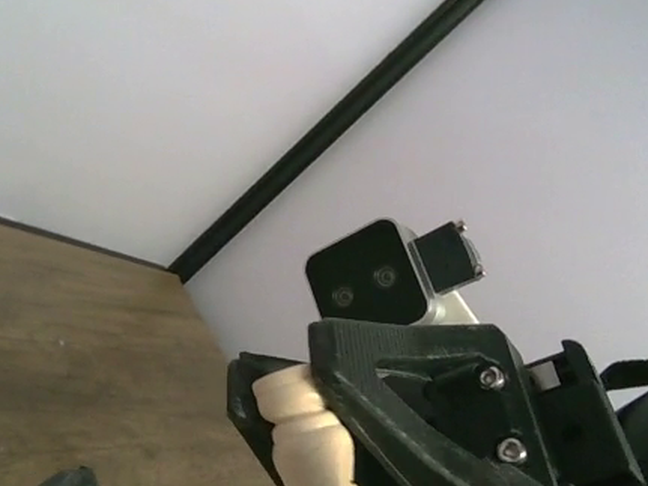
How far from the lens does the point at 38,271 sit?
0.629 m

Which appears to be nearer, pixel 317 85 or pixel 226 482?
pixel 226 482

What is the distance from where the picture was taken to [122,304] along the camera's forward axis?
28.31 inches

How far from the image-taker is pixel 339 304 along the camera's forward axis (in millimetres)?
227

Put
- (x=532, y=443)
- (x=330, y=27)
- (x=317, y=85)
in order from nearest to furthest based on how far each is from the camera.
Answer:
(x=532, y=443)
(x=330, y=27)
(x=317, y=85)

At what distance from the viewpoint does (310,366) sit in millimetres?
118

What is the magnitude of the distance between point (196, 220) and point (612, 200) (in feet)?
1.885

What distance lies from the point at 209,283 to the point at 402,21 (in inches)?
19.19

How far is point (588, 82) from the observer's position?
0.785 meters

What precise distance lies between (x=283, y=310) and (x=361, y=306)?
675mm

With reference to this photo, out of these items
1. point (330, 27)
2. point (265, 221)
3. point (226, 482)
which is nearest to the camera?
point (226, 482)

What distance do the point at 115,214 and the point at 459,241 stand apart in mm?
673

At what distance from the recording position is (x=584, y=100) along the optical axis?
78.3cm

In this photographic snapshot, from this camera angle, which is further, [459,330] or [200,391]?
[200,391]

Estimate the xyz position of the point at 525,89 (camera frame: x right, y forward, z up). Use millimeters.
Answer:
(266, 818, 202)

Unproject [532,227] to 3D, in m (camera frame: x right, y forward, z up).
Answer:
(0.265, 0.773, 0.018)

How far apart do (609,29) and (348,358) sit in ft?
2.667

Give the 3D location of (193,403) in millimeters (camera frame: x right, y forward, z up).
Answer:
(-157, 687, -193)

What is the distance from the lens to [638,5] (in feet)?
2.558

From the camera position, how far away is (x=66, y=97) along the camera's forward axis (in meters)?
0.620

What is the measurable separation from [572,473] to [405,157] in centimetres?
73.1

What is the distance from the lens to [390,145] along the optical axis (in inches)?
34.70

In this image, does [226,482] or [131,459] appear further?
[226,482]
